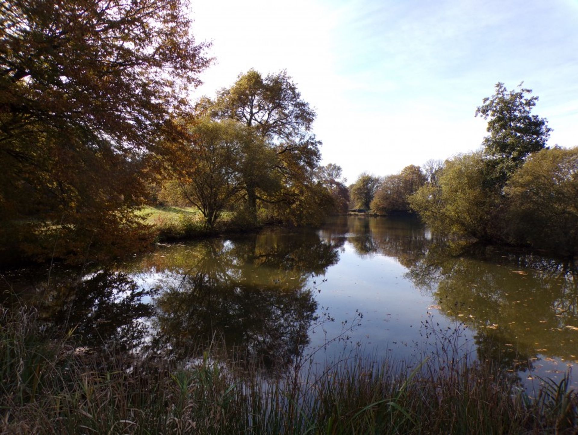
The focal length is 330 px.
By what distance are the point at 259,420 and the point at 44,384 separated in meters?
2.16

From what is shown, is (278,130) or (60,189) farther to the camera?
(278,130)

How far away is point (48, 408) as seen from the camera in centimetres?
262

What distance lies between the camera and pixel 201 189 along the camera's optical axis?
20.7 meters

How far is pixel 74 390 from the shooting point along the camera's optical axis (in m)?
3.37

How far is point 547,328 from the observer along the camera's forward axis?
23.2ft

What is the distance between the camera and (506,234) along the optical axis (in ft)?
63.2

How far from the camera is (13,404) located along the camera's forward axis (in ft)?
7.53

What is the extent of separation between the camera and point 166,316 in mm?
7188

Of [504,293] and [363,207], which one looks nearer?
[504,293]

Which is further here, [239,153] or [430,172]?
[430,172]

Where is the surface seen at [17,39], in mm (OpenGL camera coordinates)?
(-4731, 3098, -5785)

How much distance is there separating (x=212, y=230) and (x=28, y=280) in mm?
13186

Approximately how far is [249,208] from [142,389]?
20.7 metres

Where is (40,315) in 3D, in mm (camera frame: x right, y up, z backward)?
(-4491, -1774, -6004)

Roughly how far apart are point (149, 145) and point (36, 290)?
4.25 meters

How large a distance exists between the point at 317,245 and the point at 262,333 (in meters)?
14.7

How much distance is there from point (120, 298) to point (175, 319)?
2.16 meters

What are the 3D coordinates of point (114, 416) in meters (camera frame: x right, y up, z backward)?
(-1.31, -1.49, -2.50)

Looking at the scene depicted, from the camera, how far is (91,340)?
562 centimetres

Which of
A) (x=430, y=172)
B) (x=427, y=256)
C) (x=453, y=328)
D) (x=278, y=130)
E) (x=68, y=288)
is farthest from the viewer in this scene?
(x=430, y=172)

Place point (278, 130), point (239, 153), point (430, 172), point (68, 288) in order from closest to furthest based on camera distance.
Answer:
1. point (68, 288)
2. point (239, 153)
3. point (278, 130)
4. point (430, 172)

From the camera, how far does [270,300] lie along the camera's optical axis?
866cm
